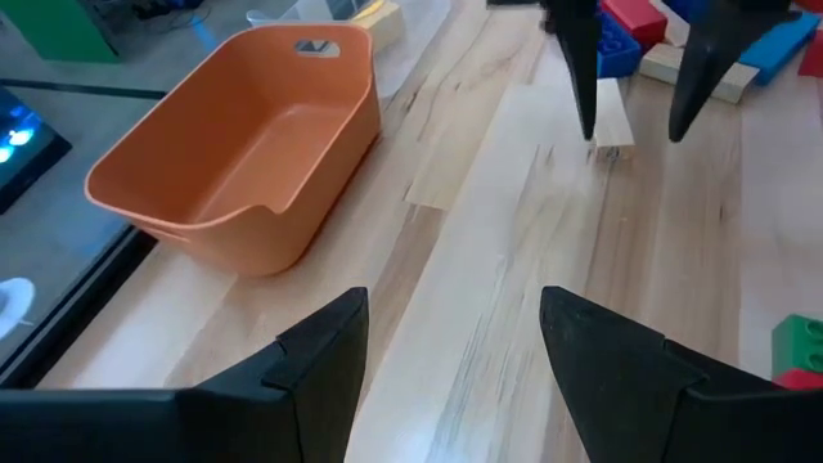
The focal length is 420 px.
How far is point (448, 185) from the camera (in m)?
0.313
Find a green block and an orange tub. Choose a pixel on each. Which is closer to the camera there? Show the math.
Green block: at (799, 332), depth: about 19.1 cm
Orange tub: at (226, 171), depth: about 36.6 cm
Compare the depths: 19.1 < 36.6
Answer: green block
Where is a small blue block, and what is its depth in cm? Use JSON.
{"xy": [619, 46], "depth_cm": 33.7}
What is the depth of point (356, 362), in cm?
9.1
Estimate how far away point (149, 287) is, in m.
0.314
